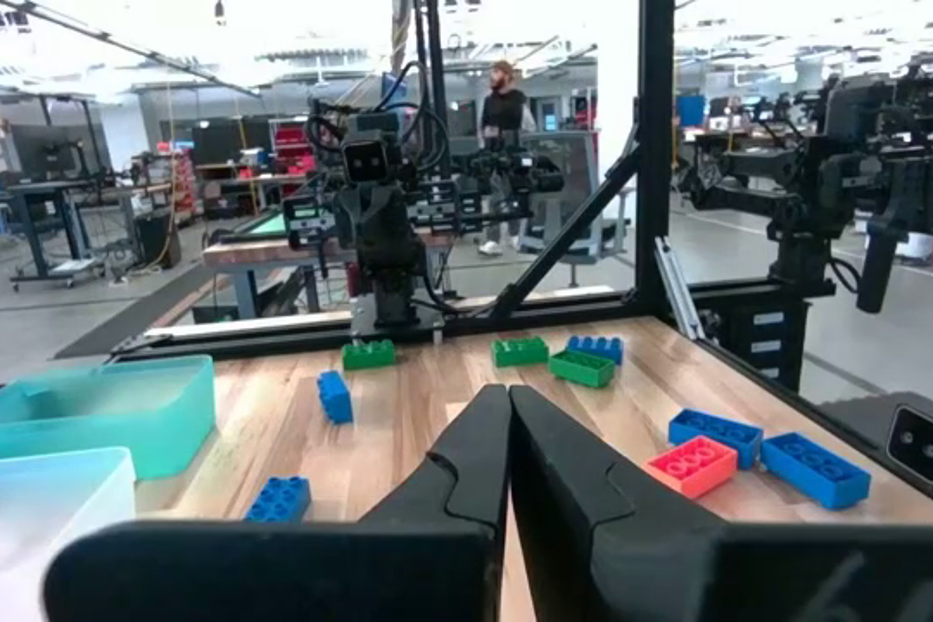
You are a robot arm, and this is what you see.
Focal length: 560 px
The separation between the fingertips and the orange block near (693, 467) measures 333 mm.
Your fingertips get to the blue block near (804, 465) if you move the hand 223 mm right, 173 mm down and 230 mm forward.
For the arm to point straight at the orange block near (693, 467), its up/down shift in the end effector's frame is 179 mm down.
